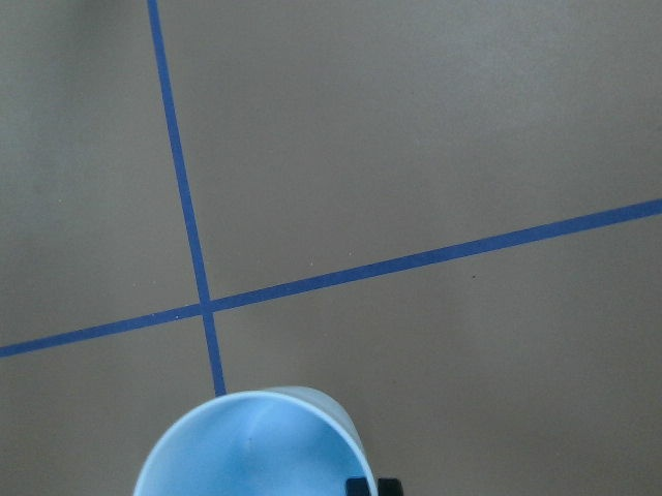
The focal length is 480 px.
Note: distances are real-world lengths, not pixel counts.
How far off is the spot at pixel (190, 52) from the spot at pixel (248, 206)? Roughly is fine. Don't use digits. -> Fifteen centimetres
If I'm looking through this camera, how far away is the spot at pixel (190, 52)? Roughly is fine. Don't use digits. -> Forty-three centimetres
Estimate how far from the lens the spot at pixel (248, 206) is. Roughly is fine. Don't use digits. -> Forty centimetres
